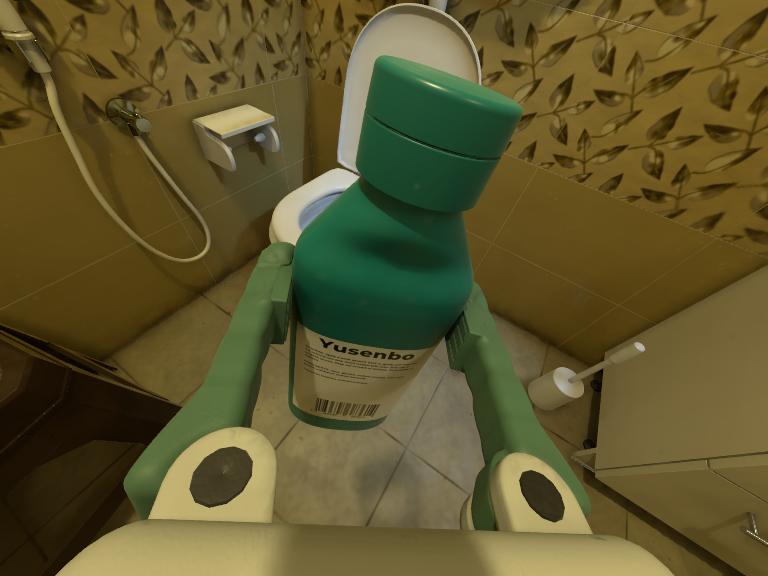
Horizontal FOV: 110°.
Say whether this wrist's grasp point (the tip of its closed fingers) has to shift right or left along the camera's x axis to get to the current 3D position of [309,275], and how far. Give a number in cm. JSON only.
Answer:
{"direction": "left", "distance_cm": 2.2}

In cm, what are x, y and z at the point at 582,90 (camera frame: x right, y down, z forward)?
(42.4, -42.2, 57.7)

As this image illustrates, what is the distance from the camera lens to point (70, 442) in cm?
39.3

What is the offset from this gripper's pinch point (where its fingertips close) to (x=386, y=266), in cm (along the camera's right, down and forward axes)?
(0.5, -0.7, -4.5)

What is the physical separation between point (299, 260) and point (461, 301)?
63mm

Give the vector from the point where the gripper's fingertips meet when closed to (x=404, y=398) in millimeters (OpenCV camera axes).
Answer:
(70, 352, 724)

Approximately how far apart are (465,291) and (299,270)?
0.063 meters

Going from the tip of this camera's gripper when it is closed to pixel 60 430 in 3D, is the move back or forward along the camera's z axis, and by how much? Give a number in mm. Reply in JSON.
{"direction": "forward", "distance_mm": 241}

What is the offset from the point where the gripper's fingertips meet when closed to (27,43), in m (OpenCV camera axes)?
(-0.537, -0.372, 0.275)

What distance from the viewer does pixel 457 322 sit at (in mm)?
121

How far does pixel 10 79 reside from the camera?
1.453 feet

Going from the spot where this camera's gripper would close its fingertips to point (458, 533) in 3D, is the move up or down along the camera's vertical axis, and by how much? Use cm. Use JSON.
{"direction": "down", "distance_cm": 3.7}

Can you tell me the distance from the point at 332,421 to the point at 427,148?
0.568ft

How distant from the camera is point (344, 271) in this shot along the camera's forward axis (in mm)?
91

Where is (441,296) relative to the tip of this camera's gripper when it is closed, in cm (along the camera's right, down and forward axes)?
(2.5, 0.3, -3.7)

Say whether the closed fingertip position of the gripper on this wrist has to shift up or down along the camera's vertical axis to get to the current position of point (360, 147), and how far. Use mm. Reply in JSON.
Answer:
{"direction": "up", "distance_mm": 40}

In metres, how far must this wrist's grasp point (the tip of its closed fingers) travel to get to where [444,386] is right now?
0.858

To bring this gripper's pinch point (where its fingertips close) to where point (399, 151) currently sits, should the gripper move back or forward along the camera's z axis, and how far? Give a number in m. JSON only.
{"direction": "back", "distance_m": 0.070}

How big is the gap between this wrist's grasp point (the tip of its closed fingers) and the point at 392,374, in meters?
0.044

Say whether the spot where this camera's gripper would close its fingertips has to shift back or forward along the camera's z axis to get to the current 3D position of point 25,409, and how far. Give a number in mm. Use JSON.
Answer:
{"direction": "forward", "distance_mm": 201}
